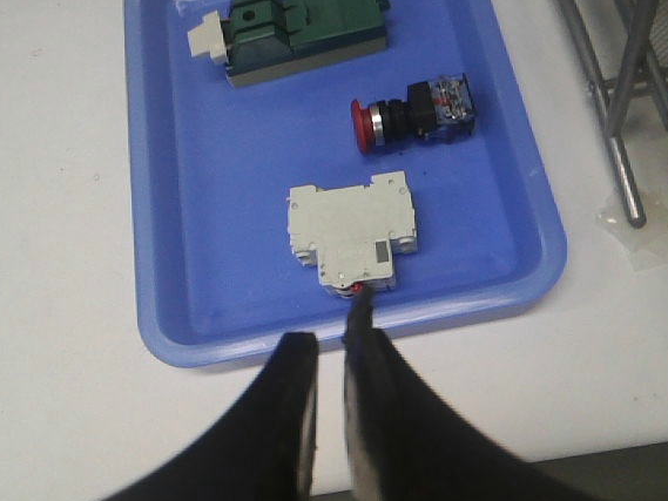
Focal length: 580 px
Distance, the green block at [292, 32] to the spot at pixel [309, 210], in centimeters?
approx. 13.0 cm
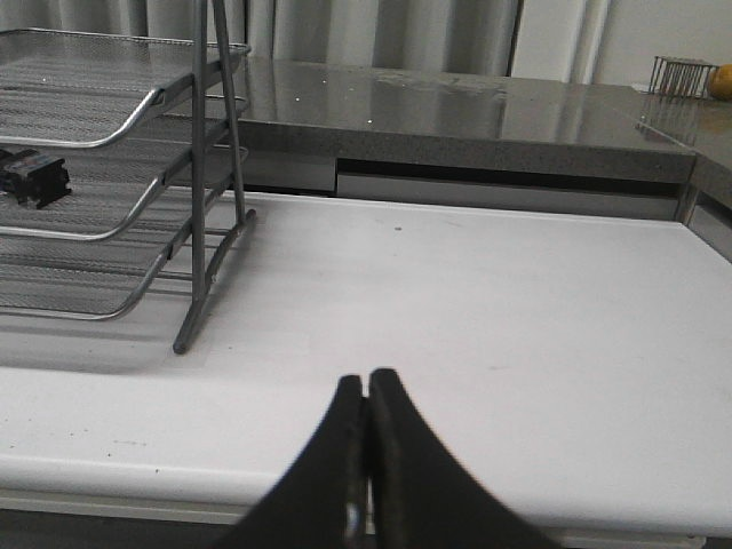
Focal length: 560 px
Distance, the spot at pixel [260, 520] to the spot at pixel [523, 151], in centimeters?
approx. 69.4 cm
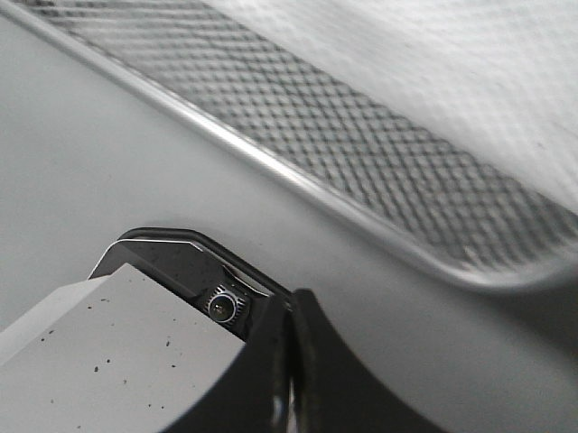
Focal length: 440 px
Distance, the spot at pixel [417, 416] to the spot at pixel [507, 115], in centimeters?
approx. 16.9 cm
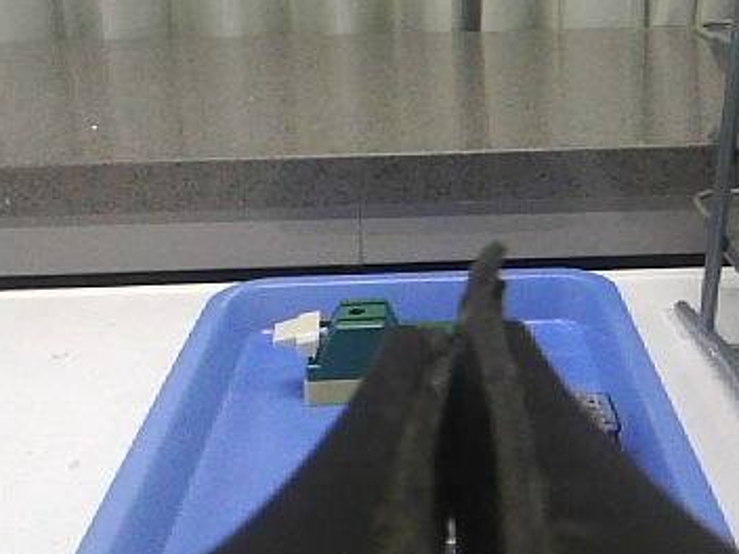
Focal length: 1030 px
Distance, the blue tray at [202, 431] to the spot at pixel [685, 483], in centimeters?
approx. 24.2 cm
